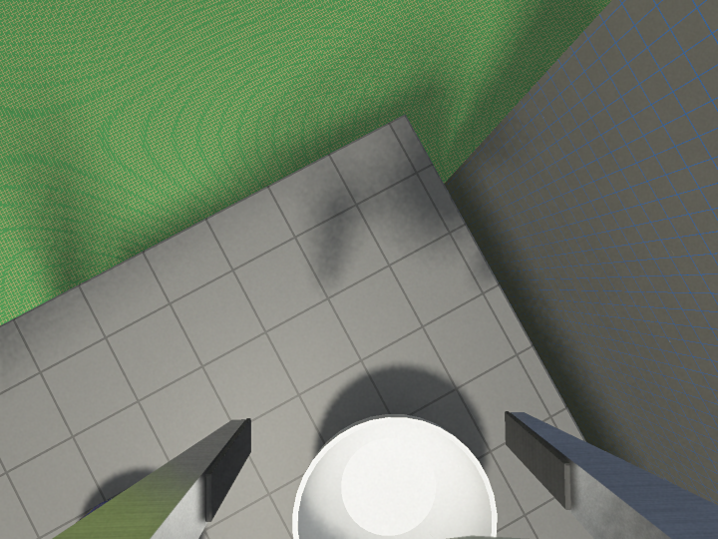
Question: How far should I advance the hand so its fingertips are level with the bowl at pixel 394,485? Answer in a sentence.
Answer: Only counting the approach direction, the bowl is forward of the fingertip plane by 0.107m.

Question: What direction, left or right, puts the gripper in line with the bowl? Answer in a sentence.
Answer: To bring the tool in line with the bowl, nudge it right.

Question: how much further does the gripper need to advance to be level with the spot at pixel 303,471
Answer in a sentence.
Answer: Ignoring sideways offset, the spot at pixel 303,471 is ahead of the fingertips along the approach axis by 0.111m.

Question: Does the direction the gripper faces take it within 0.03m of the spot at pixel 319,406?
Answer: No.

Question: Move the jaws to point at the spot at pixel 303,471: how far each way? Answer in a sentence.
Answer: The sideways and vertical offset from the gripper's axis to the spot at pixel 303,471 is 0.044m left and 0.074m down.

